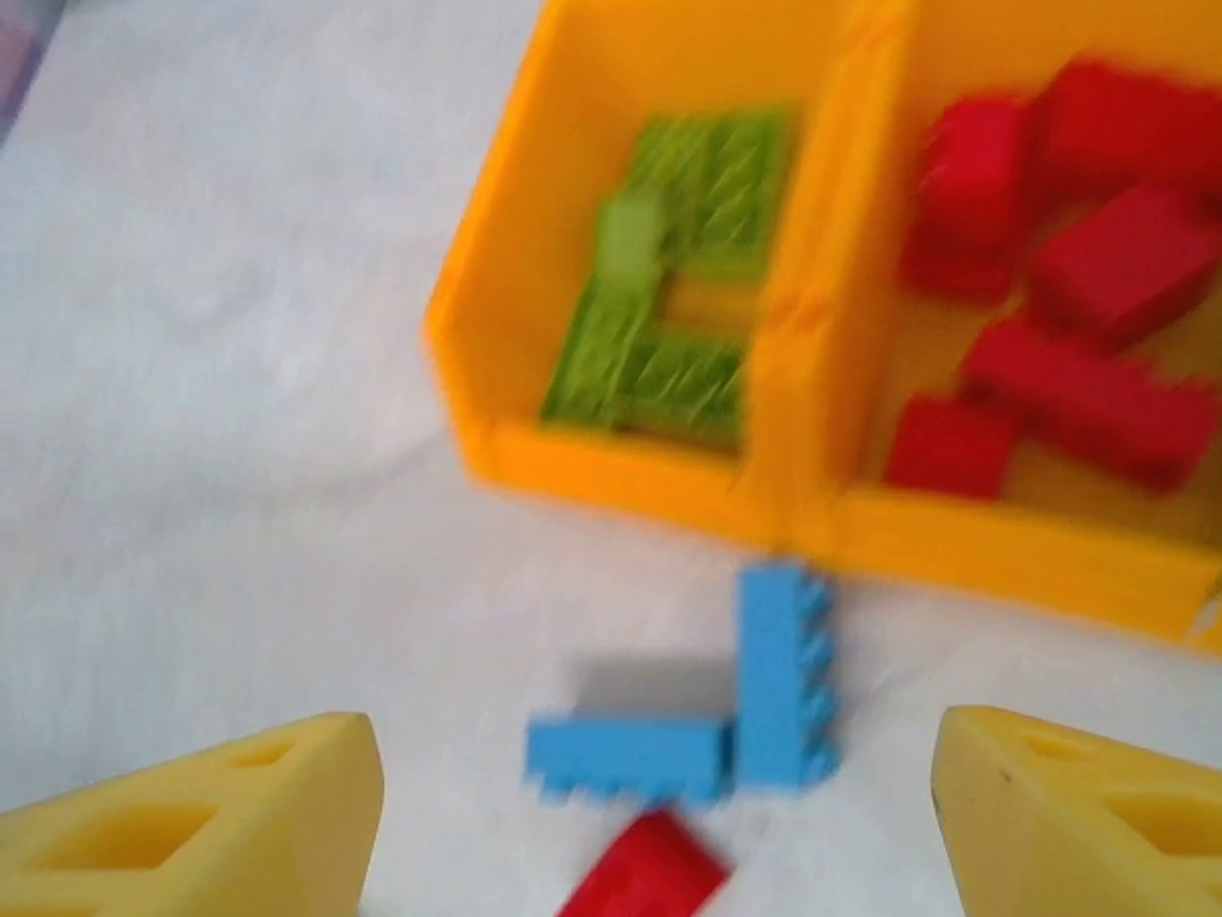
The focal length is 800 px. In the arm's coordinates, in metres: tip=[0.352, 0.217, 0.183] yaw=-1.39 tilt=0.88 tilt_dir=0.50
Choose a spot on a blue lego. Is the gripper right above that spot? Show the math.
Blue lego: pixel (783, 661)
Where the gripper would land: (850, 750)
Error right in the image ≈ -0.013 m
Error up in the image ≈ 0.025 m
Image right, in the arm's axes = (cos(yaw), sin(yaw)) = (cos(-1.39), sin(-1.39)) = (0.180, -0.984)
Image up, in the arm's axes = (-sin(yaw), cos(yaw)) = (0.984, 0.180)
Move = error right × image right + error up × image up = -0.013 × (0.180, -0.984) + 0.025 × (0.984, 0.180) = (0.022, 0.017) m
New position = tip + move = (0.352, 0.217) + (0.022, 0.017) = (0.374, 0.234) m
Length of the move = √(0.022² + 0.017²) = 0.028 m
Lined up (within 0.02 m)? 0.028 ≥ 0.02, so no
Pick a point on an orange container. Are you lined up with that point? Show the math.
Orange container: pixel (869, 45)
Where the gripper would land: (850, 750)
Error right in the image ≈ 0.034 m
Error up in the image ≈ 0.186 m
Image right, in the arm's axes = (cos(yaw), sin(yaw)) = (cos(-1.39), sin(-1.39)) = (0.180, -0.984)
Image up, in the arm's axes = (-sin(yaw), cos(yaw)) = (0.984, 0.180)
Move = error right × image right + error up × image up = 0.034 × (0.180, -0.984) + 0.186 × (0.984, 0.180) = (0.189, 0.000) m
New position = tip + move = (0.352, 0.217) + (0.189, 0.000) = (0.541, 0.217) m
Length of the move = √(0.189² + 0.000²) = 0.189 m
Lined up (within 0.02 m)? 0.189 ≥ 0.02, so no
